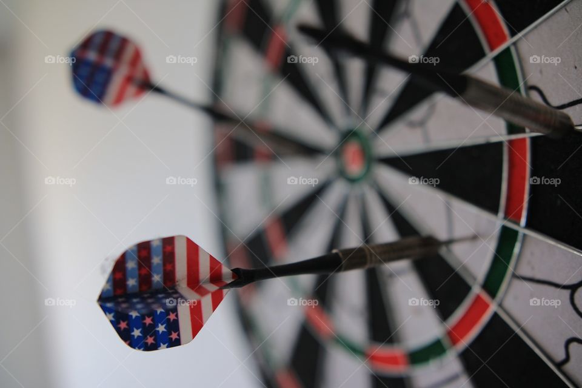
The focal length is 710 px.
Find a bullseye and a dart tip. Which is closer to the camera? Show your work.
Bullseye: at (354, 156), depth ~ 40.7 cm
Dart tip: at (461, 239), depth ~ 35.0 cm
Compare the depths: 35.0 < 40.7
Closer to the camera: dart tip
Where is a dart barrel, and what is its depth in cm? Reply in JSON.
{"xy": [516, 108], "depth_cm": 27.8}
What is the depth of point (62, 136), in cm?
48.1
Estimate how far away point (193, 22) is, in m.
0.46
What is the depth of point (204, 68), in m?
0.48
